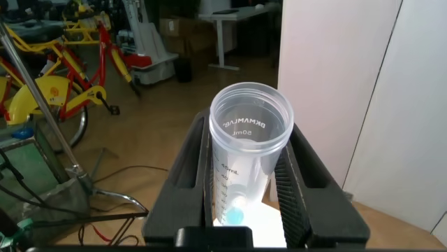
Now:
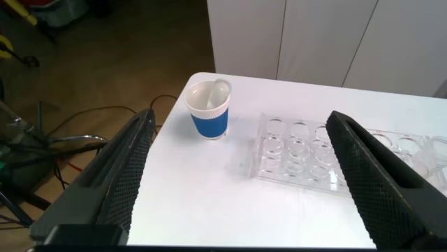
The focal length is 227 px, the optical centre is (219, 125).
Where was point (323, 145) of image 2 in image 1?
out of view
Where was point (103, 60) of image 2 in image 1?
[170, 121]
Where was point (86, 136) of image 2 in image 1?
[124, 197]
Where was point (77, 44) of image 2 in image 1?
[154, 102]
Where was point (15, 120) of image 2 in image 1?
[73, 166]
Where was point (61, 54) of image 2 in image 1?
[139, 108]
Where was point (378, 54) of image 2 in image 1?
out of view
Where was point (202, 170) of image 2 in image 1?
out of view
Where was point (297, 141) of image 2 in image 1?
out of view
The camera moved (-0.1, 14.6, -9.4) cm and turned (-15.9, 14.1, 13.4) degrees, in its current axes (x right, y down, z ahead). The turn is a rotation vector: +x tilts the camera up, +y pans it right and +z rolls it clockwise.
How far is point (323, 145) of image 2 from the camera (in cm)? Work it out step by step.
Match in image 1: out of view, so can't triangulate
Depth by eye: about 32.8 cm
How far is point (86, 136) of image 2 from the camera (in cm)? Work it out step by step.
Match in image 1: (124, 197)
Lens distortion: small
Corrected for the turn = (124, 197) rotated by (15.9, -14.1, -13.4) degrees = (73, 165)
Shift in y = 165 - 136 = 29 px
Pixels from centre = 165 - 125 = 40 px
Depth = (focal length * move down - pixels from centre * move ahead) / shift = (227 * 14.6 - 40 * (-9.4)) / 29 = (3314.2 - (-376)) / 29 = 3690.2 / 29 = 127.2 cm
